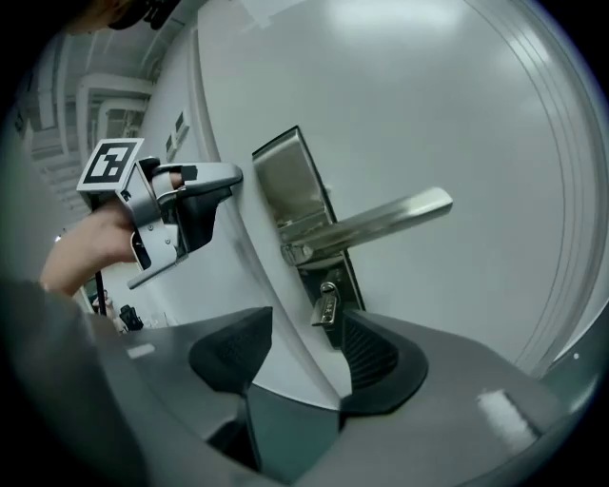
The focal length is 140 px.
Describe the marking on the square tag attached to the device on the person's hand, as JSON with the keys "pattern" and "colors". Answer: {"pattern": "blocky square fiducial marker", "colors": ["black", "white"]}
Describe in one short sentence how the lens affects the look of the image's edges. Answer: The wide fisheye lens curves straight lines and leaves the corners dark.
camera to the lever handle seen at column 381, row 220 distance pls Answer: 143 millimeters.
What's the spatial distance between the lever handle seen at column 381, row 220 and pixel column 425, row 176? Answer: 69 millimeters.
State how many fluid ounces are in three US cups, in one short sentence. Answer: Three US cups hold 24 US fluid ounces.
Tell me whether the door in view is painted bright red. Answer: No, the door is a pale grey or white.
